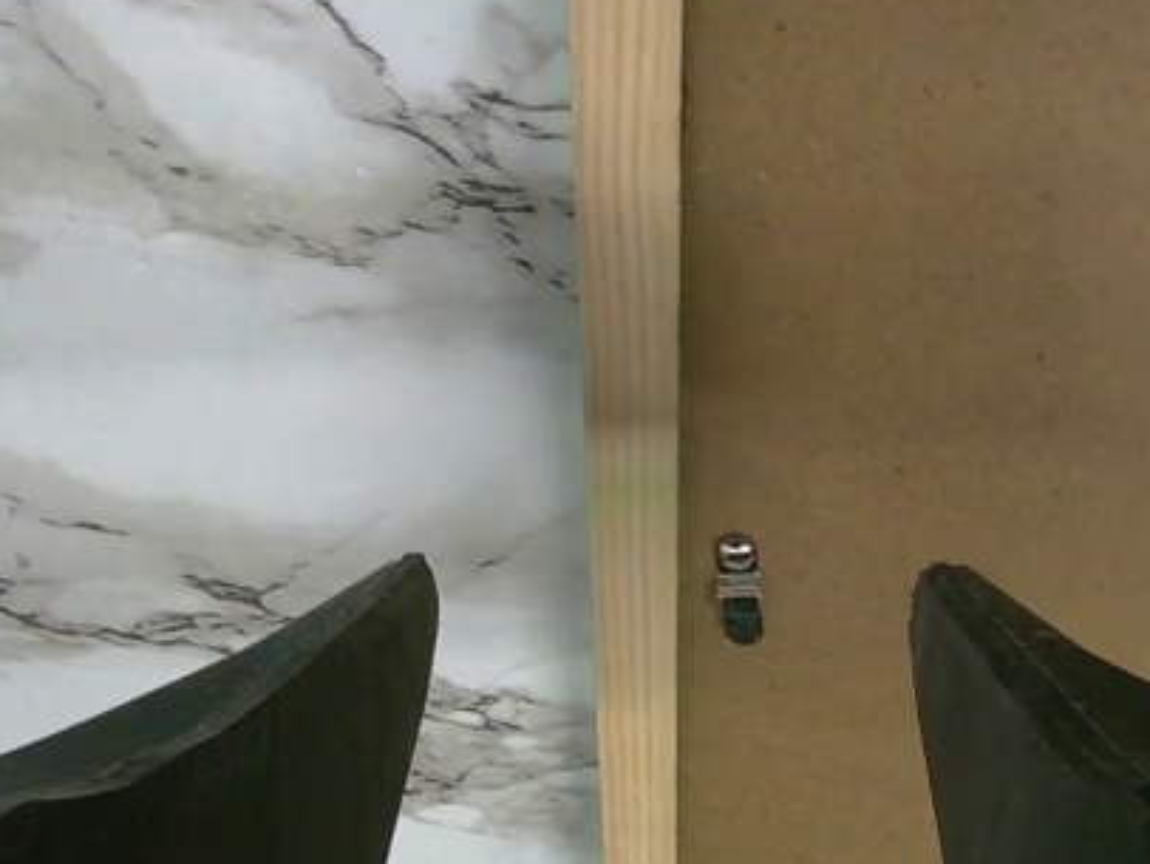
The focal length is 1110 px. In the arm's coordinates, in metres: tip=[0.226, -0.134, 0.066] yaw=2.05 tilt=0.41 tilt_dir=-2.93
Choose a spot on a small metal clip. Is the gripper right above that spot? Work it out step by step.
Small metal clip: pixel (735, 550)
Where the gripper would land: (662, 467)
Offset right in the picture ≈ 0.013 m
Offset up in the picture ≈ -0.025 m
Picture right, in the arm's axes = (cos(yaw), sin(yaw)) = (cos(2.05), sin(2.05)) = (-0.461, 0.887)
Picture up, in the arm's axes = (-sin(yaw), cos(yaw)) = (-0.887, -0.461)
Move = offset right × picture right + offset up × picture up = 0.013 × (-0.461, 0.887) + (-0.025) × (-0.887, -0.461) = (0.016, 0.023) m
Goal = tip + move = (0.226, -0.134) + (0.016, 0.023) = (0.242, -0.111) m
Length of the move = √(0.016² + 0.023²) = 0.028 m
Lined up (within 0.02 m)? 0.028 ≥ 0.02, so no
